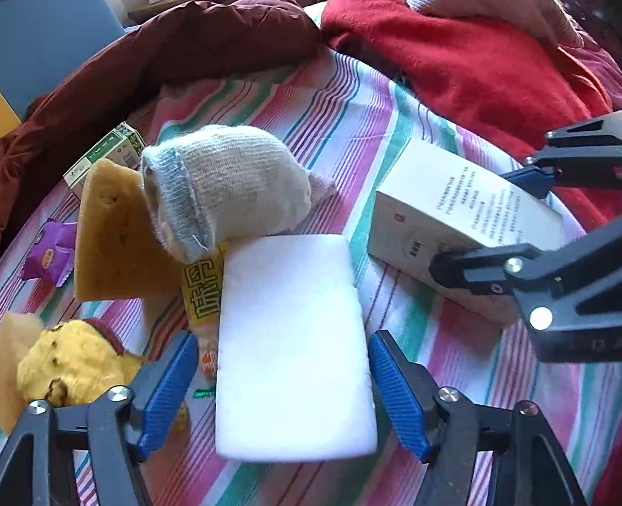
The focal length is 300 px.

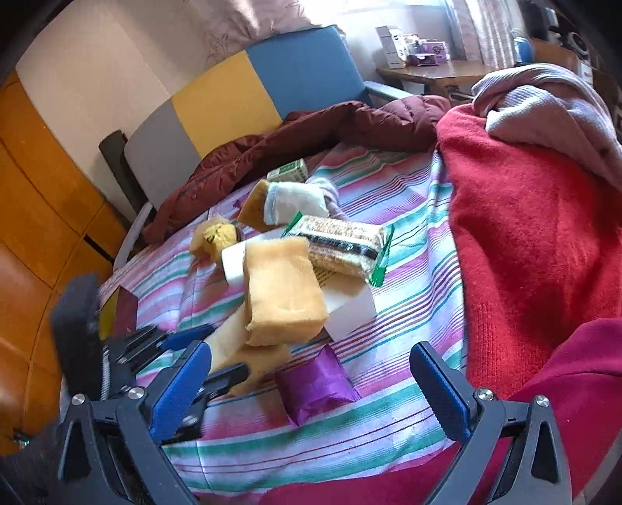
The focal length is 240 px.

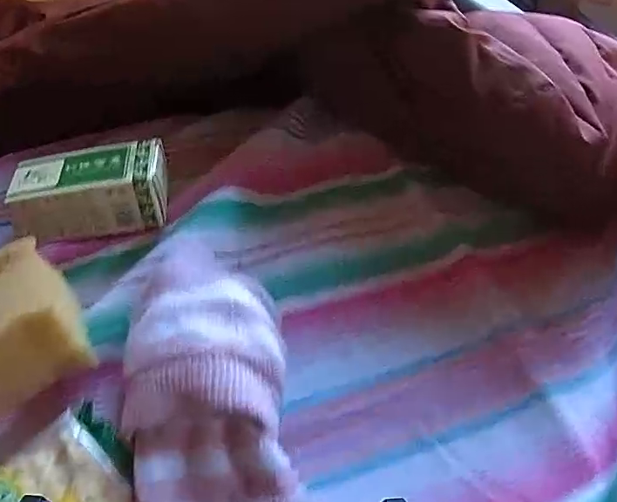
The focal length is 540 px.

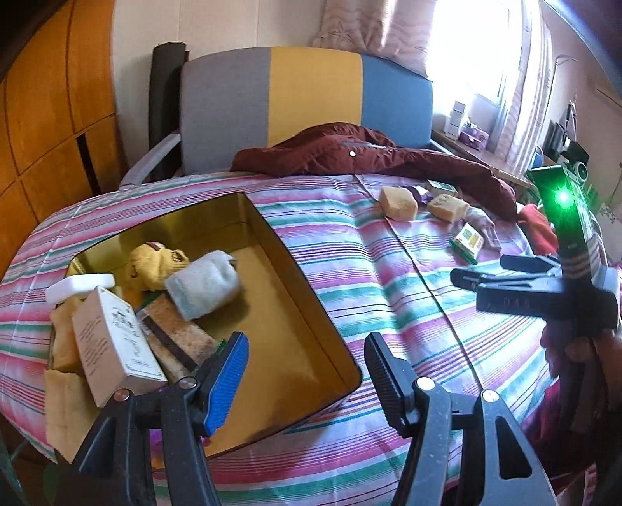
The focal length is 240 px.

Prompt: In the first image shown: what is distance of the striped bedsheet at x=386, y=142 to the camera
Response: 21.7 cm

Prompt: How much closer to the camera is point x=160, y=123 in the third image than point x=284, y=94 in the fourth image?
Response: 43.8 cm

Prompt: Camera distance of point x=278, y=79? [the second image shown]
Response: 69.5 cm

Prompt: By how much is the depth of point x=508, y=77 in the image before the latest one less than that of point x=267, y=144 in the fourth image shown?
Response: 65.2 cm

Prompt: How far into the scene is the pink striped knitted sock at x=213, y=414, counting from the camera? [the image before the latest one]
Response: 14.6 cm

